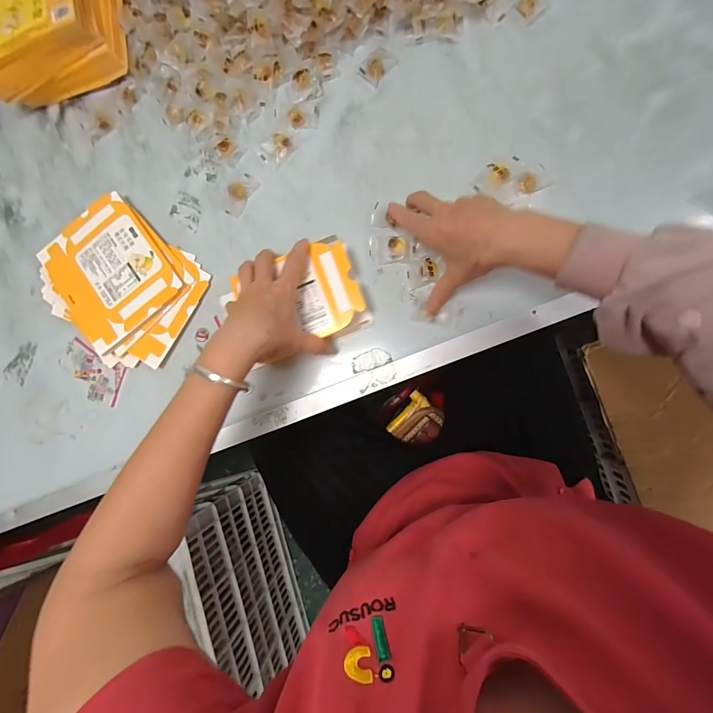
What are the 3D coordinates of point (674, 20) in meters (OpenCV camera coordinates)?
(0.341, -0.361, 0.386)

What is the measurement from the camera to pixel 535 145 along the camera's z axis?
0.403 meters

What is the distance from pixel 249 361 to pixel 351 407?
0.241 metres

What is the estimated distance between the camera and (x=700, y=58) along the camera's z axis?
37.8 centimetres

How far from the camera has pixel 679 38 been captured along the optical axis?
1.256ft

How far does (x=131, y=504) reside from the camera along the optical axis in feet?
0.851

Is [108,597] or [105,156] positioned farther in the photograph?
[105,156]

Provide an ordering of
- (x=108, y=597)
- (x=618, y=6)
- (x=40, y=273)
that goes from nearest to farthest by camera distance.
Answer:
(x=108, y=597)
(x=618, y=6)
(x=40, y=273)

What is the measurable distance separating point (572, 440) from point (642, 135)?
0.346 meters

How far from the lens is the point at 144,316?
0.450m

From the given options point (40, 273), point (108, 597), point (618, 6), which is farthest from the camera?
point (40, 273)

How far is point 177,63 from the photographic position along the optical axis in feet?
1.506

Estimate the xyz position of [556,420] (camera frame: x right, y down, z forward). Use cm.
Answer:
(26.1, 8.3, 46.7)

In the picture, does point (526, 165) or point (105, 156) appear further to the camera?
point (105, 156)

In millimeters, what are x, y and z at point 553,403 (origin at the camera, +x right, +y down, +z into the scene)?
(261, 62, 475)

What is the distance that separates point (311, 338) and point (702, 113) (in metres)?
0.467

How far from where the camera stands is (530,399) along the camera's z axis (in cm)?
47.4

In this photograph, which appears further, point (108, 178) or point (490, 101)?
point (108, 178)

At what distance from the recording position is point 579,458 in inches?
17.13

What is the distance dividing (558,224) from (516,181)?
0.458 ft

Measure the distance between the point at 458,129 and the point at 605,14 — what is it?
18.9cm

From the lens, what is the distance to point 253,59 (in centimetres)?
43.8

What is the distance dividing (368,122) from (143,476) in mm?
445
